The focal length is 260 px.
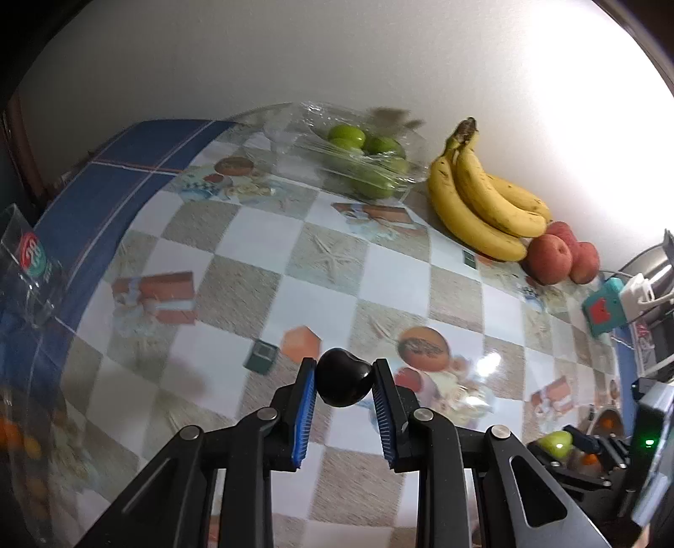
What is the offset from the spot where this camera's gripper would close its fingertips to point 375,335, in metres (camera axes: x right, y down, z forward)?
(0.029, -0.003, 0.080)

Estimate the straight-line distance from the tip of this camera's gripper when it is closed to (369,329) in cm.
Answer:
8.5

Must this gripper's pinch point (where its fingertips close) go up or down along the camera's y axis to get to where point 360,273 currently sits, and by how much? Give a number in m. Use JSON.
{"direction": "up", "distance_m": 0.056}

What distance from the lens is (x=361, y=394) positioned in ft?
0.364

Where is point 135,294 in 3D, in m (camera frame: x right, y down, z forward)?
(-0.185, -0.002, 0.178)

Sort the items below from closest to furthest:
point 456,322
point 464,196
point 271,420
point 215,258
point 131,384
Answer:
1. point 271,420
2. point 131,384
3. point 215,258
4. point 456,322
5. point 464,196

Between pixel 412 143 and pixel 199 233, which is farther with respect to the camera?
pixel 412 143

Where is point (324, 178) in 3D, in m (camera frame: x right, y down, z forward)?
(-0.020, -0.143, 0.289)

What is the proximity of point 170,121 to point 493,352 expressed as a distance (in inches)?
24.01

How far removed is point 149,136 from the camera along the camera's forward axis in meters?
0.288

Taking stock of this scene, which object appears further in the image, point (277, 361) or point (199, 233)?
point (199, 233)

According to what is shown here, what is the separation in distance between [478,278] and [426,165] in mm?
144

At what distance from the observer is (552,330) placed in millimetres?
260

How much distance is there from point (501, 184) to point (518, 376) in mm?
237

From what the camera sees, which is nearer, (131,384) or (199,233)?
(131,384)

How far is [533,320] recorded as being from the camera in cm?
25.8

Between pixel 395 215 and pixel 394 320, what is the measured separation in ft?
0.436

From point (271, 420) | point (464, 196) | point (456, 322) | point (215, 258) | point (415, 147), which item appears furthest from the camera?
point (415, 147)

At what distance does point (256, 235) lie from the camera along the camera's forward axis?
229 millimetres

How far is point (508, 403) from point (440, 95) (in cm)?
39.1

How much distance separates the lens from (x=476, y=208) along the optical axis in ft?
0.861

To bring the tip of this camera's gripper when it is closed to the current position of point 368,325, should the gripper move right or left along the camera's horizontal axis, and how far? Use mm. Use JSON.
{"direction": "right", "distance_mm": 23}

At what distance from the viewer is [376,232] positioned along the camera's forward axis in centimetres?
26.1

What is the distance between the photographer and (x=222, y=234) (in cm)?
22.2

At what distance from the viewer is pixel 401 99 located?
0.278 metres

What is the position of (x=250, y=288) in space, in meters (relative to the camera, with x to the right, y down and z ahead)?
(-0.076, -0.007, 0.206)

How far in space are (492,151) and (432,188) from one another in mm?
156
